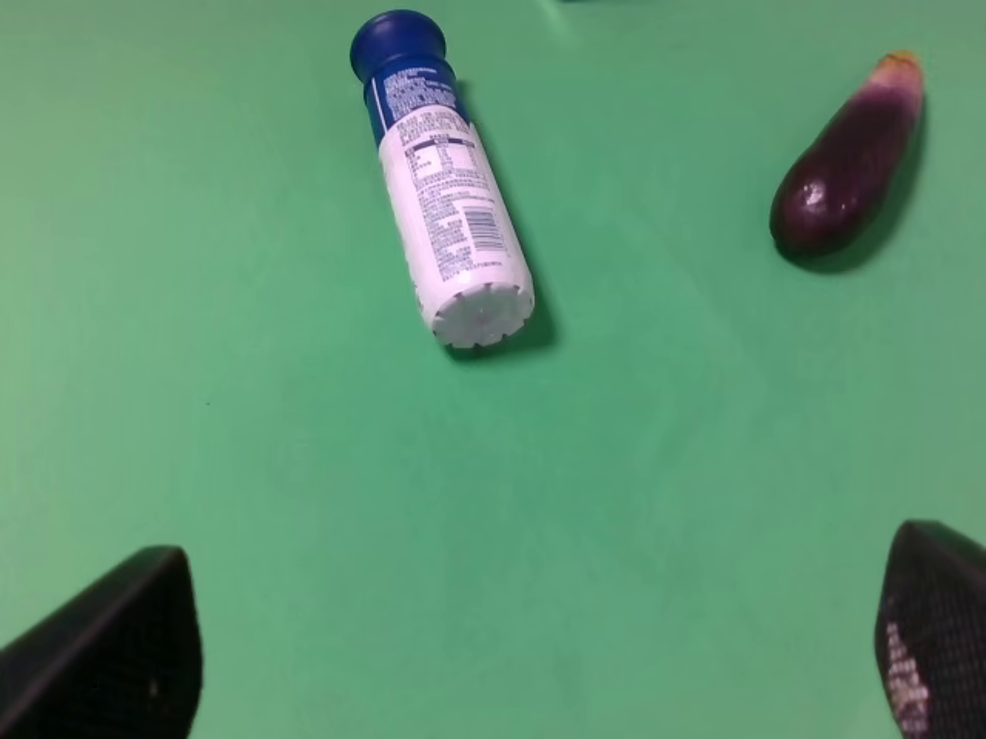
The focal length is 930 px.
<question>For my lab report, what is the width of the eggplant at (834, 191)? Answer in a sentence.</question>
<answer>The real-world width of the eggplant at (834, 191) is close to 38 mm.</answer>
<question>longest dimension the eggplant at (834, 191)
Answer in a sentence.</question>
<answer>Lengthwise, the eggplant at (834, 191) comes in at around 105 mm.</answer>
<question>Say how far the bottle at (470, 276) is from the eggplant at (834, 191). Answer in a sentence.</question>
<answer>The Euclidean distance from the bottle at (470, 276) to the eggplant at (834, 191) measures 159 mm.</answer>
